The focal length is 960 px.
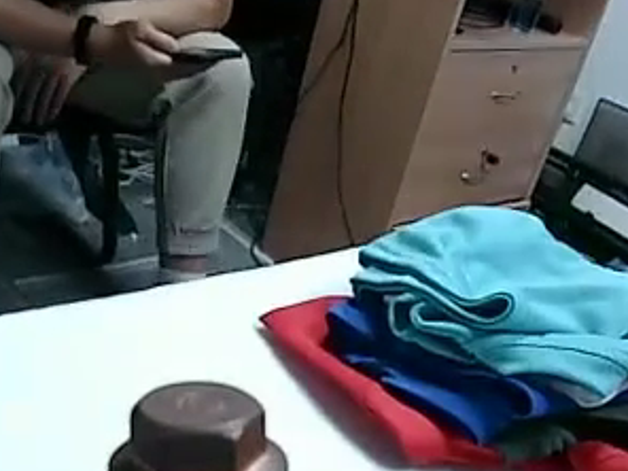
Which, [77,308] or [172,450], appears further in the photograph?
[77,308]

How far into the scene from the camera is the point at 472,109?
214.1 cm

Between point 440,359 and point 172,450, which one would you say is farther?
point 440,359

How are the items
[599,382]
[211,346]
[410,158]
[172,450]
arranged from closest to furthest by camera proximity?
[172,450] < [599,382] < [211,346] < [410,158]

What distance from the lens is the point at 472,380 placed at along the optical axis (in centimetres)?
48.1

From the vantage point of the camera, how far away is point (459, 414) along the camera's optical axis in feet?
1.546

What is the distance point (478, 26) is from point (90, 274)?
0.980 m

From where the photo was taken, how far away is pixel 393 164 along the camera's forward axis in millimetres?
2107

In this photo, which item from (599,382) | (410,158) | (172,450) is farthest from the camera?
(410,158)

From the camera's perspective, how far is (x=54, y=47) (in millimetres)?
1288

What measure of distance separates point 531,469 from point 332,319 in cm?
13.6

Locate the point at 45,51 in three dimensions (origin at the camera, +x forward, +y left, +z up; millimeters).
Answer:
(1295, 361, 246)

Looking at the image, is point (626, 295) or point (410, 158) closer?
point (626, 295)

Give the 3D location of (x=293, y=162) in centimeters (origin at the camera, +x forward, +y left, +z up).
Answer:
(234.0, 4.9, 17.5)

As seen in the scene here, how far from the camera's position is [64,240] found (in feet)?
7.103

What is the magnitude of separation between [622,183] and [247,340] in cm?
246.7

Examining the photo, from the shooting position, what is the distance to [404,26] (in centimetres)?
202.9

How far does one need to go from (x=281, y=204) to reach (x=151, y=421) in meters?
2.274

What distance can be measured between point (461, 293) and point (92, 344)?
19.9cm

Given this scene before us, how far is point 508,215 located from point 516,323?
147 millimetres

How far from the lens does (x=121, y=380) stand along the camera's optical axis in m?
0.486

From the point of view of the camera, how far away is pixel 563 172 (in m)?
2.931

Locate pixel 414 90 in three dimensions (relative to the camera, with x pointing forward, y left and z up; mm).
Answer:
(2039, -205, 297)
